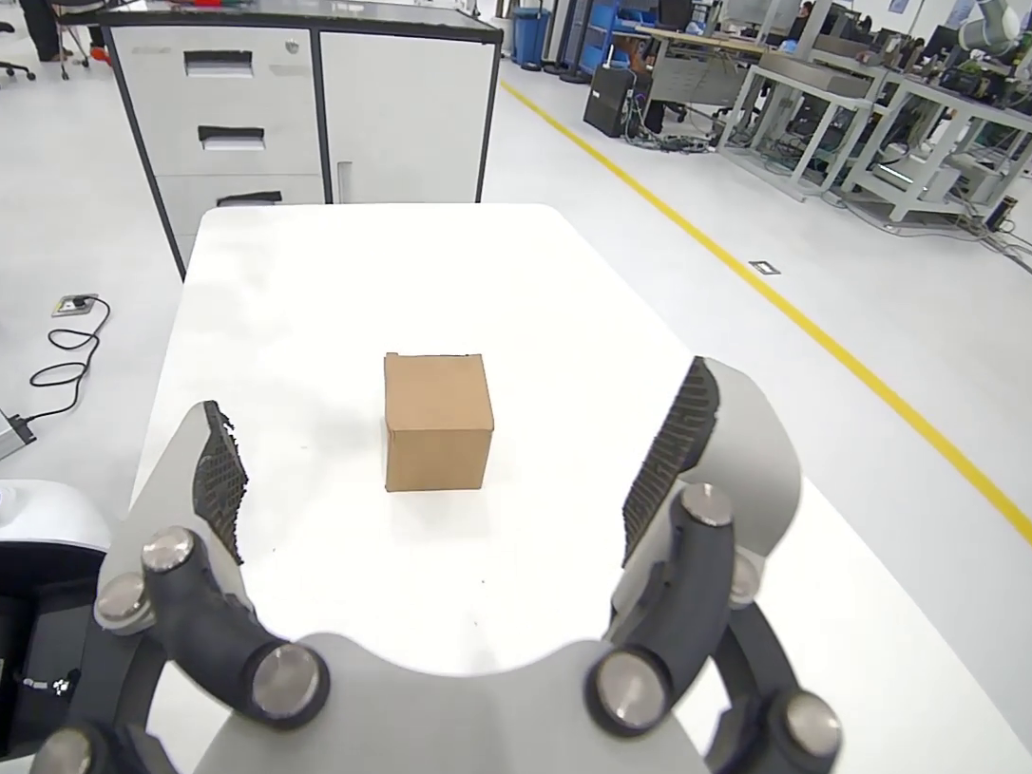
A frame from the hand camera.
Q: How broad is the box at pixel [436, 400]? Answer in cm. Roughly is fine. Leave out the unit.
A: 8
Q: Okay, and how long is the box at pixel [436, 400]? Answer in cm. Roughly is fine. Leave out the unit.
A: 11
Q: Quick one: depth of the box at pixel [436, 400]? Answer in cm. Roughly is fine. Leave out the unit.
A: 35
